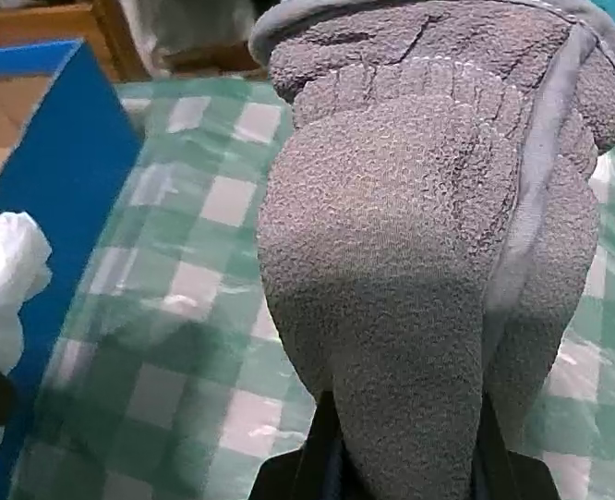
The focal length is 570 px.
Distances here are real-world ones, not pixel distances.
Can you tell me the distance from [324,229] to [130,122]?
35.7 centimetres

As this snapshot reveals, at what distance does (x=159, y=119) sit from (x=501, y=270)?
15.35 inches

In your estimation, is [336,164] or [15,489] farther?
[15,489]

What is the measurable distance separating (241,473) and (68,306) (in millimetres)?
166

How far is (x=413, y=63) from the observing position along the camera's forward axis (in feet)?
0.35

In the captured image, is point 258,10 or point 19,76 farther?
point 258,10

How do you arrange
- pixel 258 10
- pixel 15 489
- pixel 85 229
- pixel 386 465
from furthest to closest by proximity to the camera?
1. pixel 258 10
2. pixel 85 229
3. pixel 15 489
4. pixel 386 465

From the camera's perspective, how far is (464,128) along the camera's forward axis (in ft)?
0.33

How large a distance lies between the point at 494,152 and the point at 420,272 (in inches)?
1.14

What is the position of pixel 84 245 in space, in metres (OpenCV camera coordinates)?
(-0.158, -0.004, 0.380)

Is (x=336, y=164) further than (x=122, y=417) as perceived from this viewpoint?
No

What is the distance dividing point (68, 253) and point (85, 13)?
68.1 centimetres

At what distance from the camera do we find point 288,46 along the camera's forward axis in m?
0.12

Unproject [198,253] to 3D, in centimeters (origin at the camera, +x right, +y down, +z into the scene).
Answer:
(-7.2, 0.2, 37.2)

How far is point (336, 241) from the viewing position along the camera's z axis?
0.10 m

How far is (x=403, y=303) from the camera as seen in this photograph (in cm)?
9.2

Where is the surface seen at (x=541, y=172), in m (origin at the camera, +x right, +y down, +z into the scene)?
(0.045, -0.015, 0.103)

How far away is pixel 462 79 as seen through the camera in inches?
4.19

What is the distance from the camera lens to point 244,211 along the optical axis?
388 mm

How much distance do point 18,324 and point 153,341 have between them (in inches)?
6.85

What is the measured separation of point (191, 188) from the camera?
1.294 feet

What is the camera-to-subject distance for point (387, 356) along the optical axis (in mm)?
93

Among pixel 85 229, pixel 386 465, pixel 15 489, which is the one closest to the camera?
pixel 386 465
